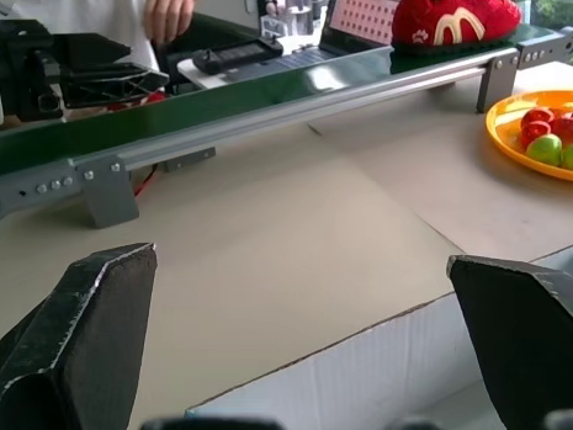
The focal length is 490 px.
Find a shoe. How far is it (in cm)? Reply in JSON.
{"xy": [447, 15], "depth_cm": 47.7}
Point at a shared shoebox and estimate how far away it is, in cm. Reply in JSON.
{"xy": [409, 366], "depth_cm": 21.6}
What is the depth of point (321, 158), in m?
0.469
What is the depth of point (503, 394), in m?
0.083
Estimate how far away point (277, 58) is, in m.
0.681
